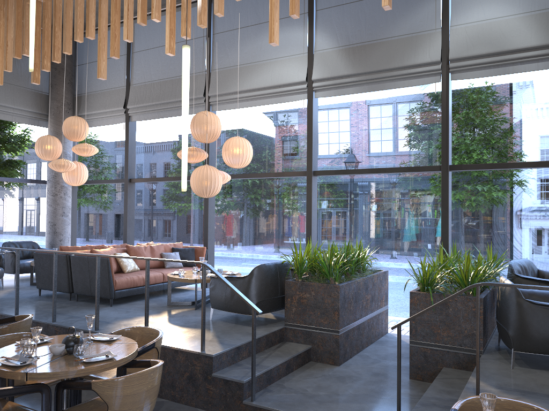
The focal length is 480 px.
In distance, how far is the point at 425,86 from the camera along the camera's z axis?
22.6ft

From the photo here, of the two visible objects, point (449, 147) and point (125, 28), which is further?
point (449, 147)

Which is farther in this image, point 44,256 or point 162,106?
point 162,106

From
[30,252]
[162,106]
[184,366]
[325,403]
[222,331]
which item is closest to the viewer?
[325,403]

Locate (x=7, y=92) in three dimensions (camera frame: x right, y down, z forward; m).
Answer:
(-5.40, -2.29, 9.63)

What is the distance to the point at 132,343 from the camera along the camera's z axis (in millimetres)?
4024

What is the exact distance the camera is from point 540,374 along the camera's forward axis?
13.1 ft

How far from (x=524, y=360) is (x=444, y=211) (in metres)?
2.52

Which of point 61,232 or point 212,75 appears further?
point 61,232

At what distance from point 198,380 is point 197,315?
1687 millimetres

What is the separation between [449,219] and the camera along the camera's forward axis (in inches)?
255

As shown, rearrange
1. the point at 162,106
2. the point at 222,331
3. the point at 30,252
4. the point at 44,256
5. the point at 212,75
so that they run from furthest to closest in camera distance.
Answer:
the point at 30,252 → the point at 162,106 → the point at 212,75 → the point at 44,256 → the point at 222,331

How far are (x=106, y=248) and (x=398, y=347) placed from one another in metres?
5.20

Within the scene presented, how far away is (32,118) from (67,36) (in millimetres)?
4413

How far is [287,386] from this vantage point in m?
4.64

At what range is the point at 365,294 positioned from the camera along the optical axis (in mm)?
6045

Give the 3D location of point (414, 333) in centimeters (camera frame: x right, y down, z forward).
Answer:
(144, 132, 488)

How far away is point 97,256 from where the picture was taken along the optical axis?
5.33 meters

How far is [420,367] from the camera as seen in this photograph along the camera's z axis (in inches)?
190

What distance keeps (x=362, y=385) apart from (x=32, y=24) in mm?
4612

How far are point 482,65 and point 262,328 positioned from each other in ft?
14.6

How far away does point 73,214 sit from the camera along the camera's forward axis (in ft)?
34.8

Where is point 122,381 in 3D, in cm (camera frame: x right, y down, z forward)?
(-102, 119, 319)
